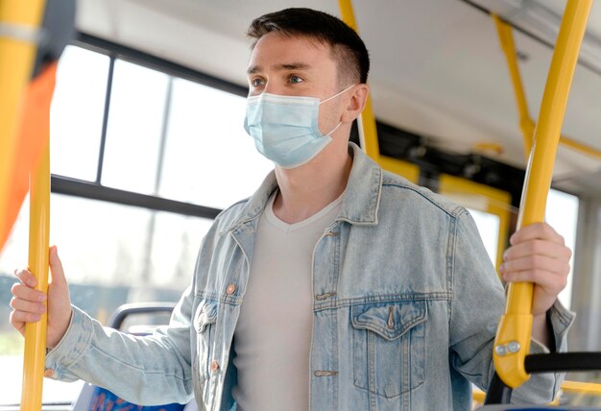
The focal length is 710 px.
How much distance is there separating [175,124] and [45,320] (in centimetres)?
268

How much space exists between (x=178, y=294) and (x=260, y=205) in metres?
2.33

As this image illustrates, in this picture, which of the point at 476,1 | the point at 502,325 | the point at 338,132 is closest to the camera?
the point at 502,325

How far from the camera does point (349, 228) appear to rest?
5.24ft

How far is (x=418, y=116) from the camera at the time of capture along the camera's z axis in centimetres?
480

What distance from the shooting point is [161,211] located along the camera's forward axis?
372 centimetres

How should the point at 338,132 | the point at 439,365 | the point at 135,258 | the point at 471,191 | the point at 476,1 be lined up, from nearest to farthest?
the point at 439,365 → the point at 338,132 → the point at 476,1 → the point at 135,258 → the point at 471,191

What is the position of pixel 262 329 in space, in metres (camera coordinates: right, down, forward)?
(-0.08, 0.28, 1.58)

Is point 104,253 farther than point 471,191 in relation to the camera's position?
No

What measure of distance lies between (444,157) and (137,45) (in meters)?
2.77

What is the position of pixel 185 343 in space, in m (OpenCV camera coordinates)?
(-0.30, 0.36, 1.86)

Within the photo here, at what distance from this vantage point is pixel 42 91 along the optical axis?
522 millimetres

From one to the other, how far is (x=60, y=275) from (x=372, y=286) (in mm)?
641

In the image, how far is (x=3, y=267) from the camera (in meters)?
3.17

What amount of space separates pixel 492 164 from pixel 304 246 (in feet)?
15.0

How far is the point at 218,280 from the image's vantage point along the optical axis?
1749 millimetres

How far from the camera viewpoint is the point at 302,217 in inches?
67.1

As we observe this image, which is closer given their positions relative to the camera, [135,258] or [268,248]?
[268,248]

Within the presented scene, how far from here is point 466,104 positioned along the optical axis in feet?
14.8

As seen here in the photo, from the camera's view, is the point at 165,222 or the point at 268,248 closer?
the point at 268,248

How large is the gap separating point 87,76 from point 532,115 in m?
2.80

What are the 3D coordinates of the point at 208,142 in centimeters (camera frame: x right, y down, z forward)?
(-53, -36, 409)

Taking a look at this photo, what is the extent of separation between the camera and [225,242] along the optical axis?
1794mm
